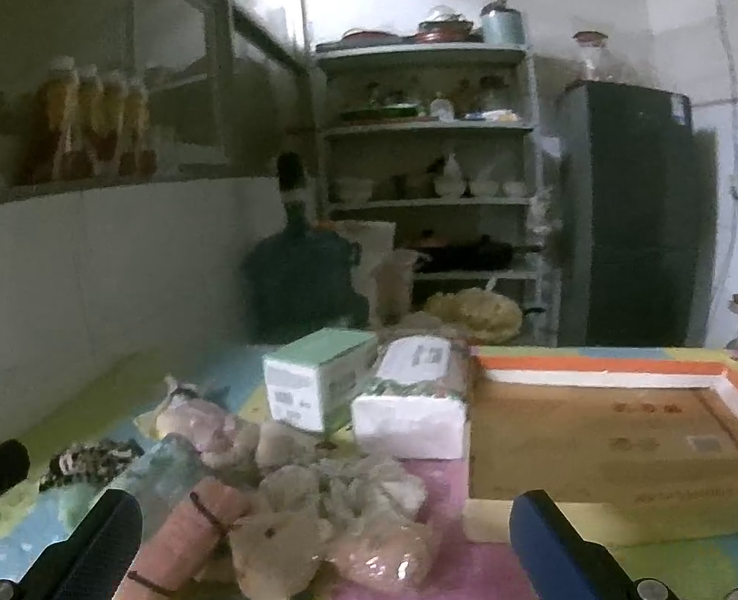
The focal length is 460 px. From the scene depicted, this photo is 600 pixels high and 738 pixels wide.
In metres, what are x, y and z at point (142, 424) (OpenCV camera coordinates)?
(-0.200, 0.107, 0.361)

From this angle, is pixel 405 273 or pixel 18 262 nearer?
pixel 18 262

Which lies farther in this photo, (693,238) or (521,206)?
(521,206)

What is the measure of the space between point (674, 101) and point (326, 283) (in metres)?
1.732

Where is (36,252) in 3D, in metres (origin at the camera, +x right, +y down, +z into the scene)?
(-0.395, -0.071, 0.448)

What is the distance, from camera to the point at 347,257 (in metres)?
1.183

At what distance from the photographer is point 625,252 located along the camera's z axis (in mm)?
1811

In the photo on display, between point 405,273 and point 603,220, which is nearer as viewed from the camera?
point 405,273

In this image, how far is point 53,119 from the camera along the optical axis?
1.538 ft

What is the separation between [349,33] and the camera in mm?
1909

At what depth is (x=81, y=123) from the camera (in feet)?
1.692

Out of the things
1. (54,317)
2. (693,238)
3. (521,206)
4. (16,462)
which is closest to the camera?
(16,462)

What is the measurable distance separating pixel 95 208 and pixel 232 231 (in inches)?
20.46

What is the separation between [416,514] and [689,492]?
0.206m

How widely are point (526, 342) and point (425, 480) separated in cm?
117.9

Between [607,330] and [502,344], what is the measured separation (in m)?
0.878

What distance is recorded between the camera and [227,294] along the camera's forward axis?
103.0 centimetres

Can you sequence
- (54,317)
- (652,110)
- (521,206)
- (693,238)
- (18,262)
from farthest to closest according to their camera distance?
(521,206), (693,238), (652,110), (54,317), (18,262)

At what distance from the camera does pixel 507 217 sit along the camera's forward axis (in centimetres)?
225.4

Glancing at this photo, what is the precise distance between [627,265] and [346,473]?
1.943 m

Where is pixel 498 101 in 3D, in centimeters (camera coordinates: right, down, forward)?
(66.0, -100.9, 211.4)

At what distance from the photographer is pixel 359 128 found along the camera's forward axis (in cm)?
199.6

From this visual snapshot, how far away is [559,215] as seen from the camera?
2.233m
